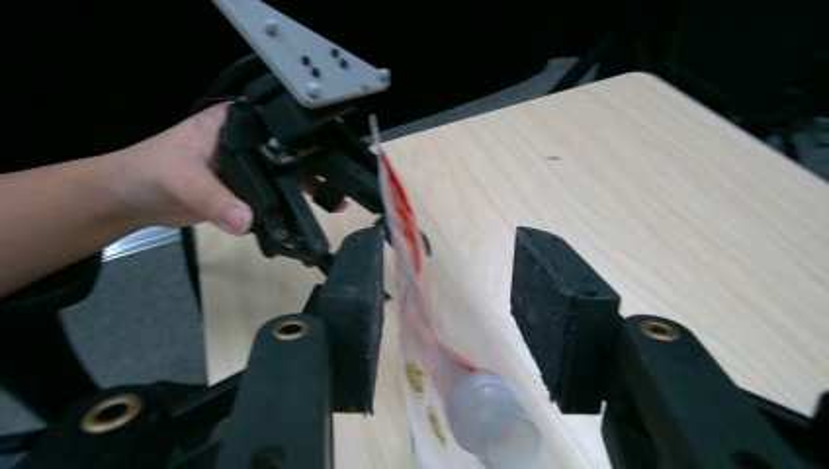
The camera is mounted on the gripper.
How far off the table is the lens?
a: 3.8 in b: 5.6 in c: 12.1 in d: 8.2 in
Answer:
c
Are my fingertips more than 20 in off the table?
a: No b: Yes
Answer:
a
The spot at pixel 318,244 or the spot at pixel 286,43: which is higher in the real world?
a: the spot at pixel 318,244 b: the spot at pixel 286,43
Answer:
b
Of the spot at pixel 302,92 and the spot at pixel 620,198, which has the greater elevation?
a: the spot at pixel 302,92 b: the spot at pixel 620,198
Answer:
a
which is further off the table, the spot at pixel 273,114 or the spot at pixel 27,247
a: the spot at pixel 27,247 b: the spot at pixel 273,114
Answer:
b
